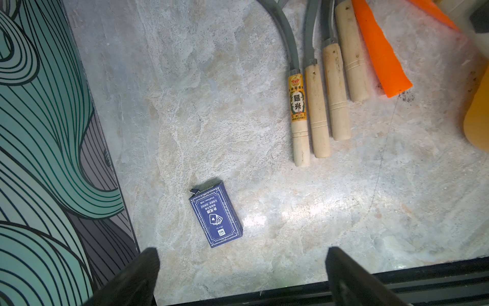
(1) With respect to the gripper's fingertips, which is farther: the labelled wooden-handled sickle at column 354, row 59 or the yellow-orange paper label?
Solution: labelled wooden-handled sickle
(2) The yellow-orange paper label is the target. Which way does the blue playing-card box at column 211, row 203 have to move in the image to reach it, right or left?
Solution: right
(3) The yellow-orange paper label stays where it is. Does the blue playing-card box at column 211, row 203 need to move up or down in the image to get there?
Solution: up
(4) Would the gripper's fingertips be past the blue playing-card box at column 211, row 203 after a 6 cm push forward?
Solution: no
